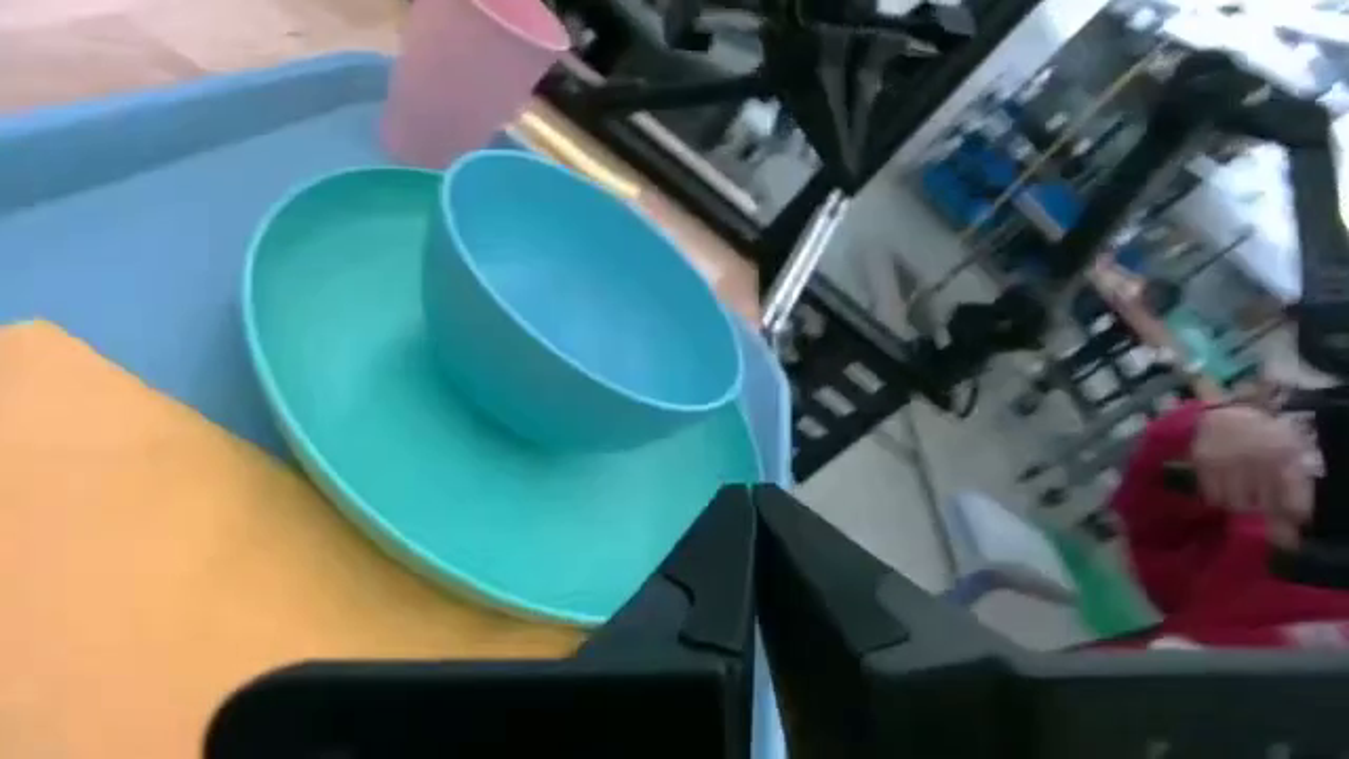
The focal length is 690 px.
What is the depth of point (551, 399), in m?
0.26
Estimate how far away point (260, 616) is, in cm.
20.6
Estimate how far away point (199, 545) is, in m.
0.21
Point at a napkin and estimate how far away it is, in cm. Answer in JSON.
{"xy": [190, 576], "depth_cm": 20.1}
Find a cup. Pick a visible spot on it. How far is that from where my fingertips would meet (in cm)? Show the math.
Where the fingertips would meet: pixel (743, 505), depth ~ 11.0 cm
Cup: pixel (485, 45), depth ~ 38.0 cm
Ahead = object depth - fingertip depth = 38.0 - 11.0 = 27.0 cm
Right of the fingertips ~ -11.9 cm
Down from the fingertips ~ -21.0 cm
Straight-line distance = sqrt(ahead**2 + right**2 + down**2) = sqrt(27.0**2 + (-11.9)**2 + (-21.0)**2) = 36.2 cm
